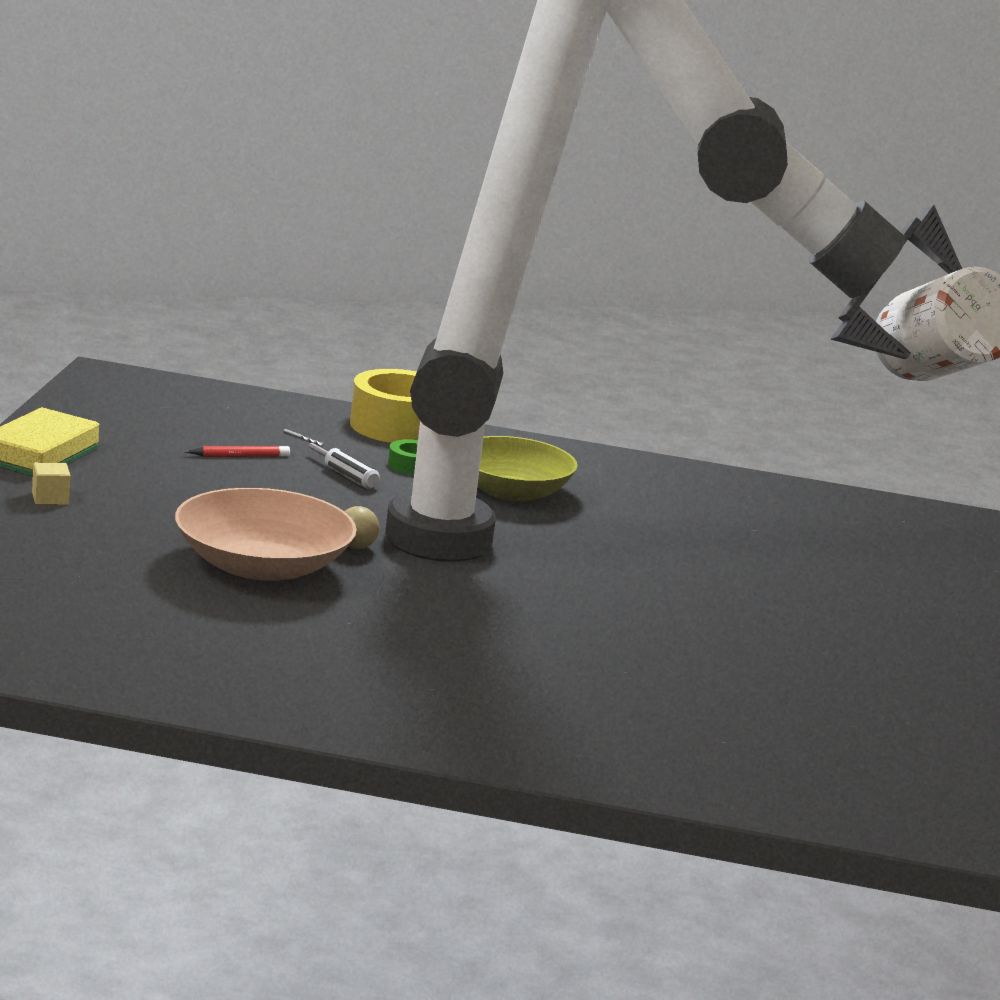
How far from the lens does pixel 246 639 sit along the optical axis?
6.323 feet

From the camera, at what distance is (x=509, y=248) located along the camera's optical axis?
6.696 ft

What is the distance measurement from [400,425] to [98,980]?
2.819ft

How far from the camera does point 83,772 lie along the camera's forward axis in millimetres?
3262

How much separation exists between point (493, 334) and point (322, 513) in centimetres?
23.2

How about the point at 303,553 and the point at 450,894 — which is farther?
the point at 450,894

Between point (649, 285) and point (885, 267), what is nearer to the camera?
point (885, 267)

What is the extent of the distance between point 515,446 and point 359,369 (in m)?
2.757

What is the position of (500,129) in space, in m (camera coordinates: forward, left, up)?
(2.025, 0.000, 0.328)

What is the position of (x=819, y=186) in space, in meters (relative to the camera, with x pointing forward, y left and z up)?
(2.011, -0.281, 0.276)

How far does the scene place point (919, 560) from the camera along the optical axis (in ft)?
7.490

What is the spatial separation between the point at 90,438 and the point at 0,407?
2.400 meters

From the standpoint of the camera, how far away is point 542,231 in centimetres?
566.7

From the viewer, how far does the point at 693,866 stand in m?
3.223

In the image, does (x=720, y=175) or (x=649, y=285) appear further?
(x=649, y=285)

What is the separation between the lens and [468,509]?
2.148m

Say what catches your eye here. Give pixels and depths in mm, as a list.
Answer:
- bowl [264,531]: 2124 mm

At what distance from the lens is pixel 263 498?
2.135 metres
